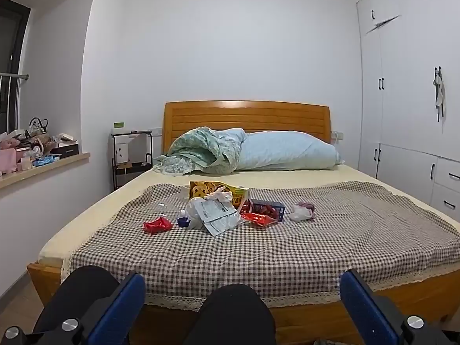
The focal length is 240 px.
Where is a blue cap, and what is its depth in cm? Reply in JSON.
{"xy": [183, 222], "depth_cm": 74.2}
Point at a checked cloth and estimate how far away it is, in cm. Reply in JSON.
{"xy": [323, 242], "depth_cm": 66.5}
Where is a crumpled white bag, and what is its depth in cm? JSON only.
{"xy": [213, 215], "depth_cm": 72.6}
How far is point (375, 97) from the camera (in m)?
2.010
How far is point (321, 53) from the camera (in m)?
2.123
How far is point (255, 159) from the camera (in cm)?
169.2
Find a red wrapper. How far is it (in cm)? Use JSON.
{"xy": [157, 226], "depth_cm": 69.6}
